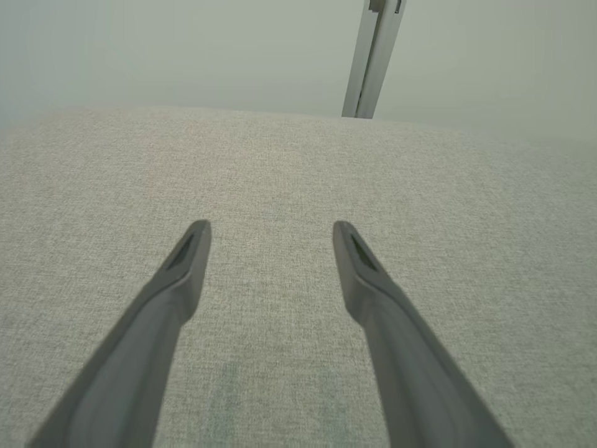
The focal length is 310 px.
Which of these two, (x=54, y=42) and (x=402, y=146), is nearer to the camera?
(x=402, y=146)

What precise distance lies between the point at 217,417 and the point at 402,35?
28.07 inches

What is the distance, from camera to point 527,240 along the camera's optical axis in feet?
0.814

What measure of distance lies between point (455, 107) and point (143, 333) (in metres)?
0.822

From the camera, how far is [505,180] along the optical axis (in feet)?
1.024

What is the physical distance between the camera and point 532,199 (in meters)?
0.292

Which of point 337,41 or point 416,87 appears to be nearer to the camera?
point 337,41

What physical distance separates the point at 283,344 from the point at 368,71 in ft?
2.130

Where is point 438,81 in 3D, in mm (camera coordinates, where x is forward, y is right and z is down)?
(683, 304, -311)

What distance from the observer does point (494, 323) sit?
0.192 meters

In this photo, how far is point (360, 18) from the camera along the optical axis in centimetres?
58.7

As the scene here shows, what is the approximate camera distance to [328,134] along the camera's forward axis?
356 mm

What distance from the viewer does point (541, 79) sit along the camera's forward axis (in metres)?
0.697

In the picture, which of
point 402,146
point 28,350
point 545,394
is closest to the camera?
point 28,350

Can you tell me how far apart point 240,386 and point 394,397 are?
0.346ft

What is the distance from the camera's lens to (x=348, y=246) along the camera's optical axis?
0.092 m

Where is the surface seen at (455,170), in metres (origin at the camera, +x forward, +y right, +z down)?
(0.314, 0.154, -0.053)

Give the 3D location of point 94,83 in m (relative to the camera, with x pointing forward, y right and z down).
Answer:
(0.605, -0.446, -0.310)

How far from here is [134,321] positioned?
66 millimetres

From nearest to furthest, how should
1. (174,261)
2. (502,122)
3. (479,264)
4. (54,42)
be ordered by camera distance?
(174,261) < (479,264) < (54,42) < (502,122)

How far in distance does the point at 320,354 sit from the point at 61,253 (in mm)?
176

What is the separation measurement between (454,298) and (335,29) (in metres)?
0.584
